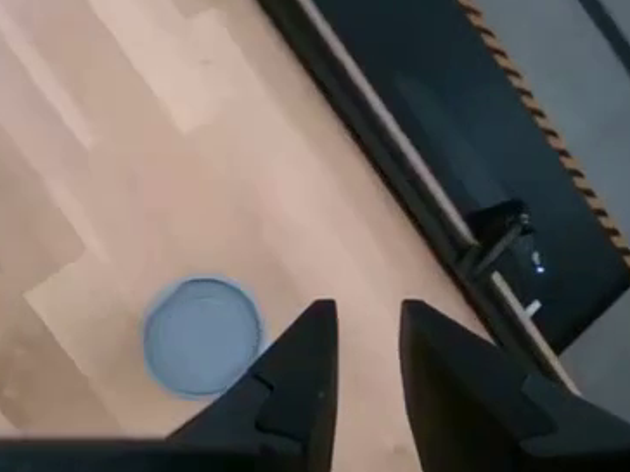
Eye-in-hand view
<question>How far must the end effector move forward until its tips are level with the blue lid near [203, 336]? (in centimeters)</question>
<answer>16.1 centimeters</answer>
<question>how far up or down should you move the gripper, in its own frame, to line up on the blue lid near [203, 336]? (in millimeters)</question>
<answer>down: 94 millimeters</answer>
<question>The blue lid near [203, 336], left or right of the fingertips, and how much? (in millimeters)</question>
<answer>left: 67 millimeters</answer>
